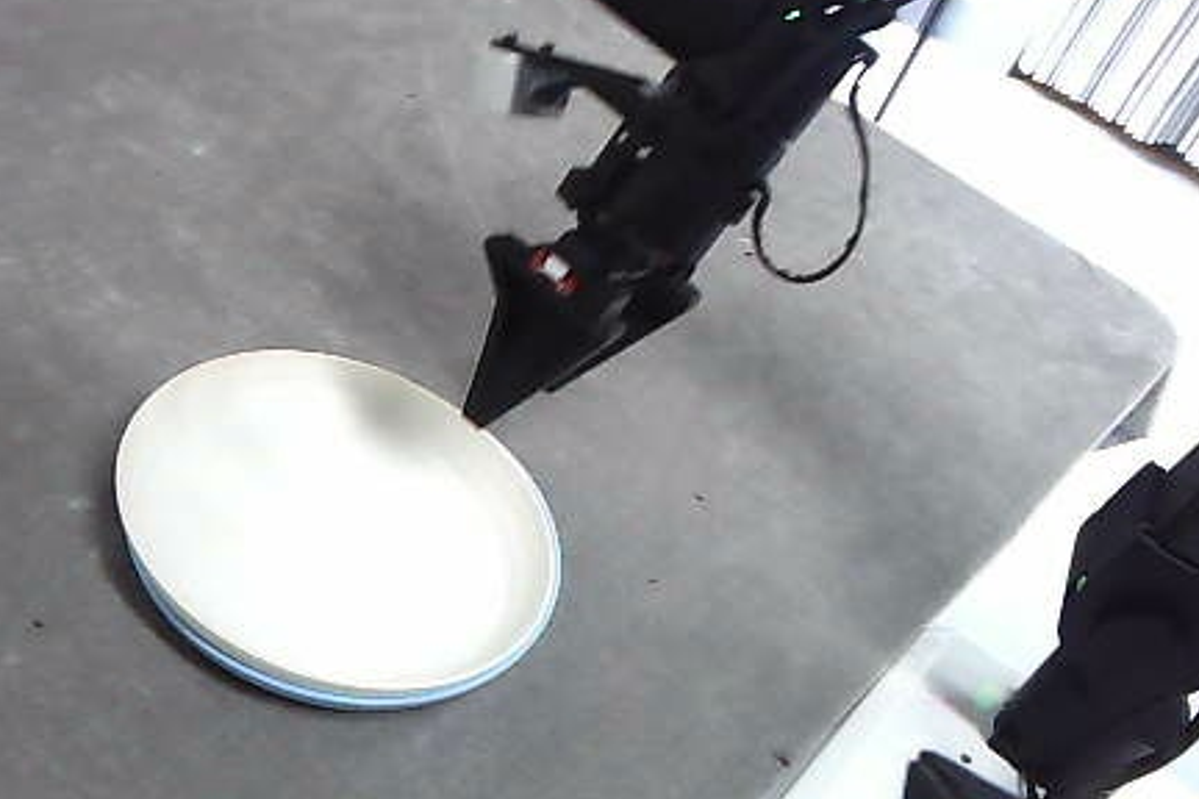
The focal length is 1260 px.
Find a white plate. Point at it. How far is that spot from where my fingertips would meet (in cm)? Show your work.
Where the fingertips would meet: pixel (453, 795), depth ~ 12.3 cm
White plate: pixel (351, 545), depth ~ 57.9 cm
Ahead = object depth - fingertip depth = 57.9 - 12.3 = 45.6 cm
Right of the fingertips ~ -4.3 cm
Down from the fingertips ~ -0.6 cm
Total distance = sqrt(ahead**2 + right**2 + down**2) = sqrt(45.6**2 + (-4.3)**2 + (-0.6)**2) = 45.8 cm
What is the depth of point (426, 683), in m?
0.525
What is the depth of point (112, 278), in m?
0.682
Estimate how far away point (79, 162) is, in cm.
74.5
